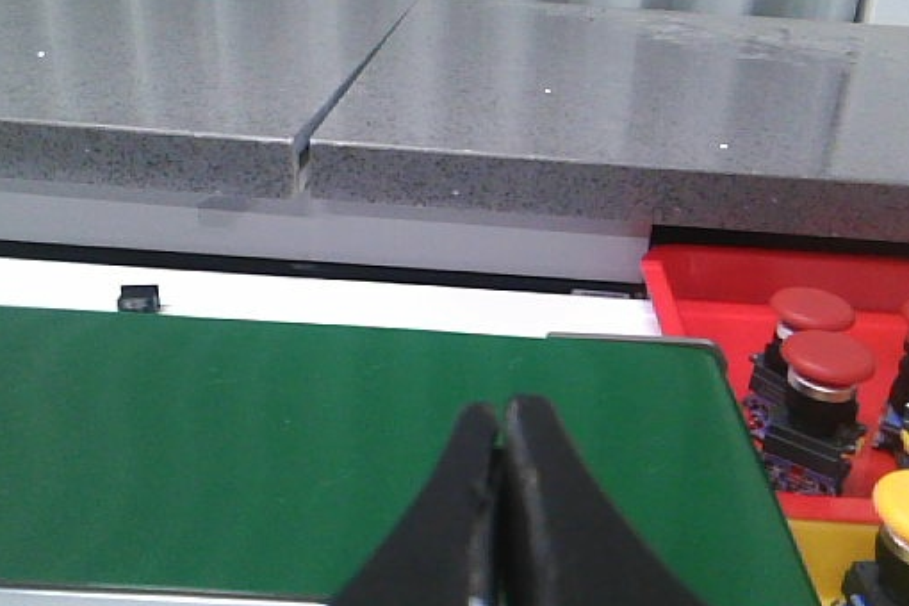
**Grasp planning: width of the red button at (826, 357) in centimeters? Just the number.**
3.6

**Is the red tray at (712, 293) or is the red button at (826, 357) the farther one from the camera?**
red tray

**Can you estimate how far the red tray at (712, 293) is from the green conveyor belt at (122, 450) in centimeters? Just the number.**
38.1

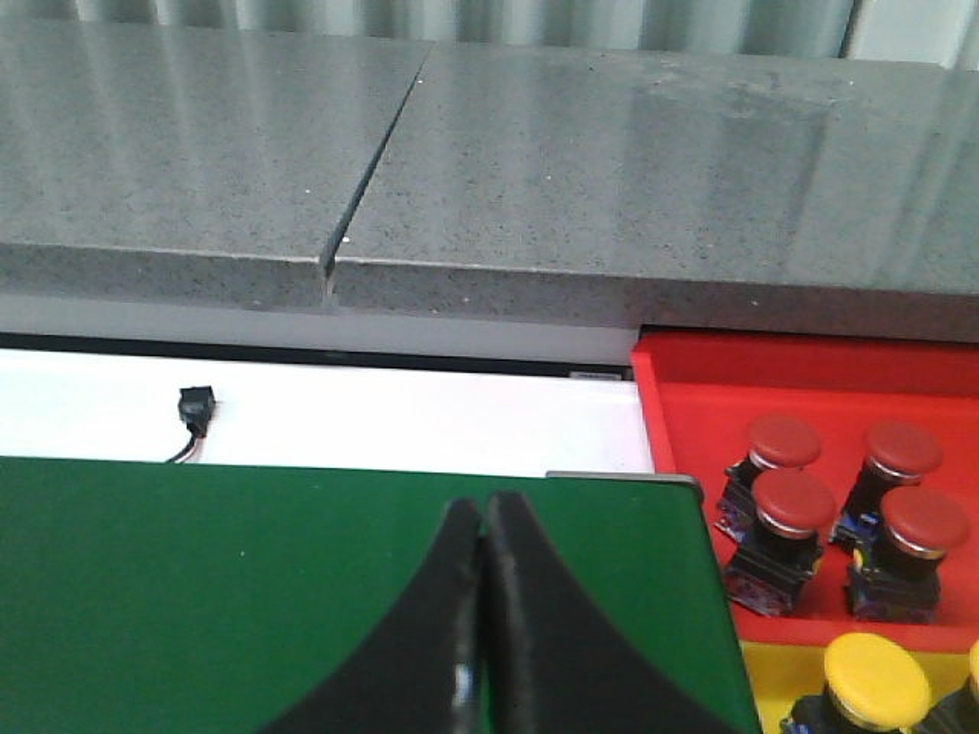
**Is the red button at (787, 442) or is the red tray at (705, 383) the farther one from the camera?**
red tray

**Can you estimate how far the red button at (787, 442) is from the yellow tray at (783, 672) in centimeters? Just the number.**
11.0

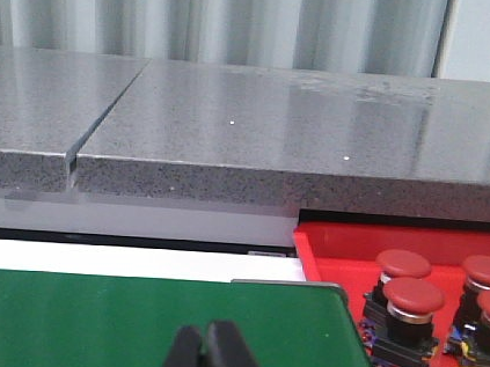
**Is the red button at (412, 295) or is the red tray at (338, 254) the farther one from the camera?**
red tray

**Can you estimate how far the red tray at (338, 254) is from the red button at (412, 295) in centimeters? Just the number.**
20.5

